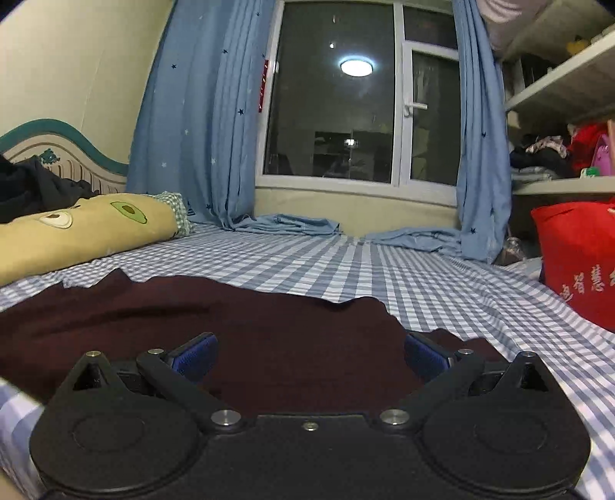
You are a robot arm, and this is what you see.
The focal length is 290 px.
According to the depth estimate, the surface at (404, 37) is 4.5 feet from the camera.
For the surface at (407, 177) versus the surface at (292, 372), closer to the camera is the surface at (292, 372).
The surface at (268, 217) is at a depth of 4.9 feet.
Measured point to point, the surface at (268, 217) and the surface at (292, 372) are 4.3 feet apart.
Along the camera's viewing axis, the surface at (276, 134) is 5.4 feet out.
